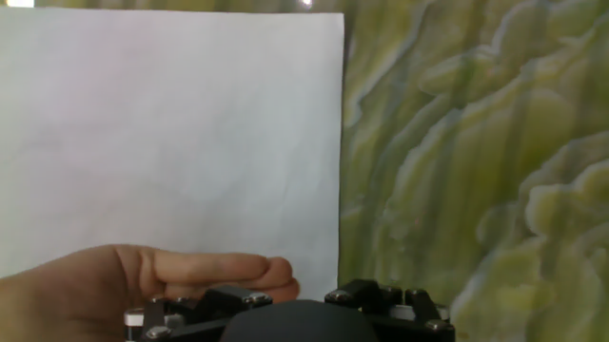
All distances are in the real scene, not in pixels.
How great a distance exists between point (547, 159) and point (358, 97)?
0.126m

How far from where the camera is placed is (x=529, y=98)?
273mm

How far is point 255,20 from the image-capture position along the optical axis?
0.889ft

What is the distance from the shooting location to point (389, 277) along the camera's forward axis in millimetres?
275

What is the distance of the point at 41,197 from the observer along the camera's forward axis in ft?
0.895

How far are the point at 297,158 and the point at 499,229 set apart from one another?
13.6 centimetres

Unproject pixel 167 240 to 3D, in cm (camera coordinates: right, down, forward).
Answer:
(-8.8, 4.7, 27.3)

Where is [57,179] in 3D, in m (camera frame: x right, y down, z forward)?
(-0.158, 0.007, 0.273)

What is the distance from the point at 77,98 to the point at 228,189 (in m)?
0.111

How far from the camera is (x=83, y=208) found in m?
0.273

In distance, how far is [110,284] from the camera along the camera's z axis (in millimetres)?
167

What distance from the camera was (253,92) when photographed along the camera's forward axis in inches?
10.69

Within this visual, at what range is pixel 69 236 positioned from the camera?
0.273m

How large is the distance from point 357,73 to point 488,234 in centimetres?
13.2

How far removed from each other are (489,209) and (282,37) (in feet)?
0.560

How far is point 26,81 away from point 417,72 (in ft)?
0.809

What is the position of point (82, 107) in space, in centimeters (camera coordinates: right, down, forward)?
(-14.1, -3.7, 27.2)

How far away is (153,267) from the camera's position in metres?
0.184
